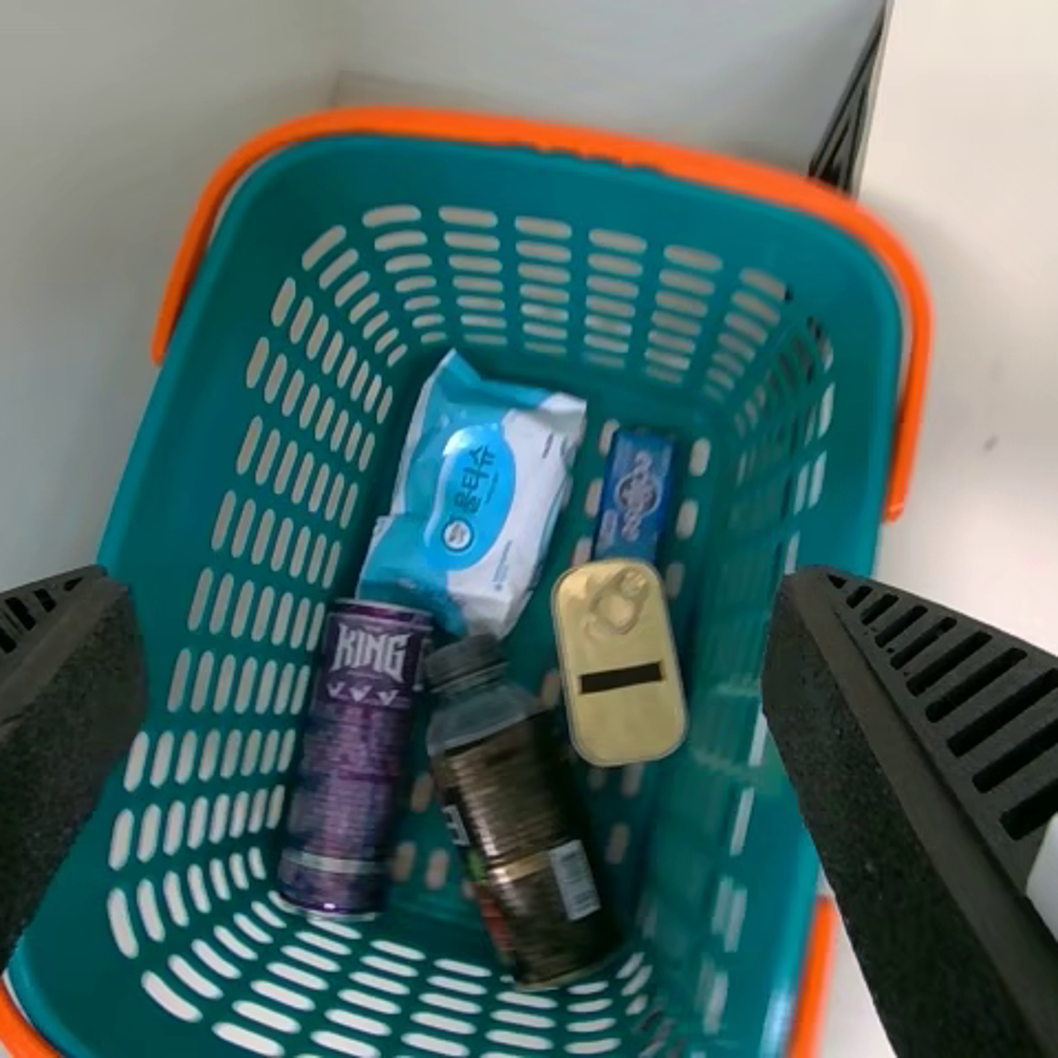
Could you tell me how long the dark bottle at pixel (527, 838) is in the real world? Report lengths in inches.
Looks like 6.4 inches.
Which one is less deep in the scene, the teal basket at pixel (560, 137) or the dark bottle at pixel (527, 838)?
The teal basket is in front.
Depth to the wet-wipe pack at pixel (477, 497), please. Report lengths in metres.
Its depth is about 0.456 metres.
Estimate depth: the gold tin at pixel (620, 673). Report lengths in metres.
Its depth is about 0.430 metres.
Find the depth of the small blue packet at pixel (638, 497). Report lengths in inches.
I'd say 18.5 inches.
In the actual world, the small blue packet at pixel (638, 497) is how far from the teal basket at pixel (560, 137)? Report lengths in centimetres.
Looks like 19.8 centimetres.
